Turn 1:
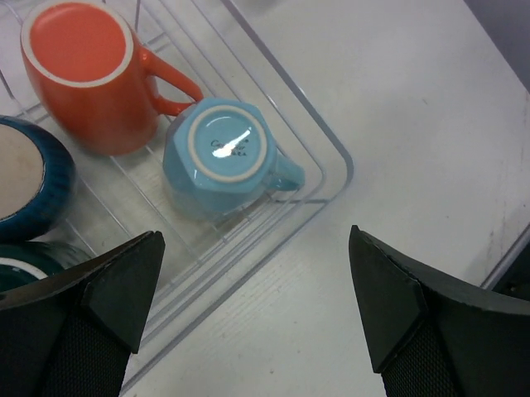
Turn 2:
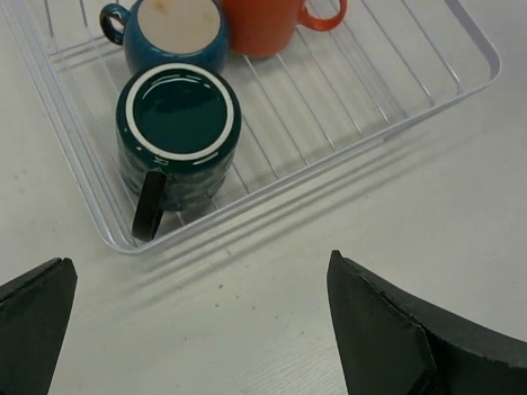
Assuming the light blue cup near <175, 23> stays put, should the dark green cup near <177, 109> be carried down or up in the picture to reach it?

Up

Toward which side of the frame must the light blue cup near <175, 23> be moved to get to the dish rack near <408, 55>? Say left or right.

Right

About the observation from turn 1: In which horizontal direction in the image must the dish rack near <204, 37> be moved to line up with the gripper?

Right

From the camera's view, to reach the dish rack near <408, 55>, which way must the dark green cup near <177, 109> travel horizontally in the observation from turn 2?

Right

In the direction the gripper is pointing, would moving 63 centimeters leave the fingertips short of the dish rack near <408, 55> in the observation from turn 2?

Nope

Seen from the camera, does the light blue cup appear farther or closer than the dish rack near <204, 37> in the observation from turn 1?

Closer

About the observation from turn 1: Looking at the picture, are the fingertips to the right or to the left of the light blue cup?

Right

